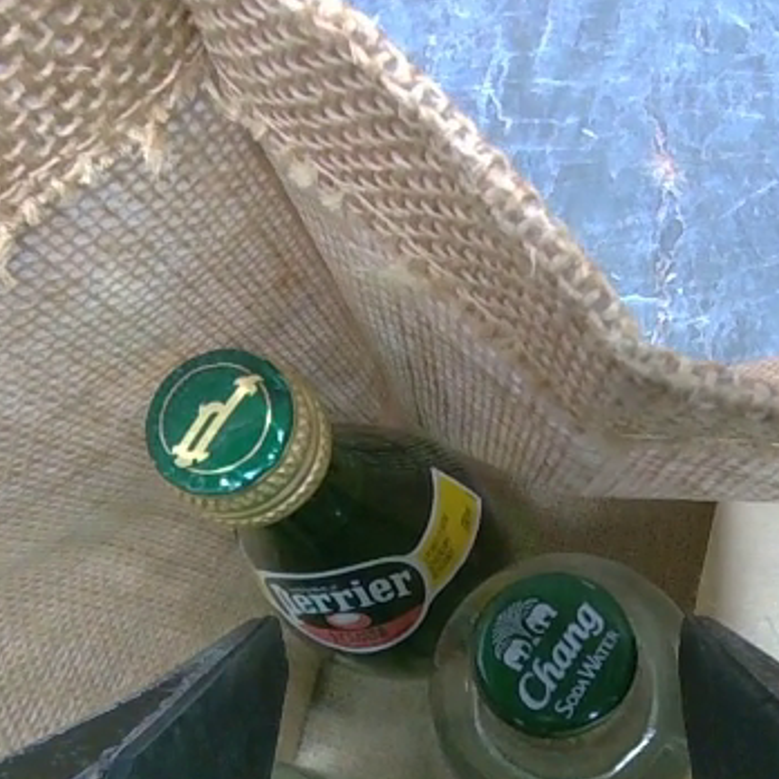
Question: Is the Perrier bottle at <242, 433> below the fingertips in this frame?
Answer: No.

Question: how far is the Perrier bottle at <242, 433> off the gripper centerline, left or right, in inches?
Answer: 1.3 inches left to line up with the Perrier bottle at <242, 433>.

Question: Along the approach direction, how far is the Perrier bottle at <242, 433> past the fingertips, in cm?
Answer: It's 1.2 centimeters.

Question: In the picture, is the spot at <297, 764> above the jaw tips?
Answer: No.

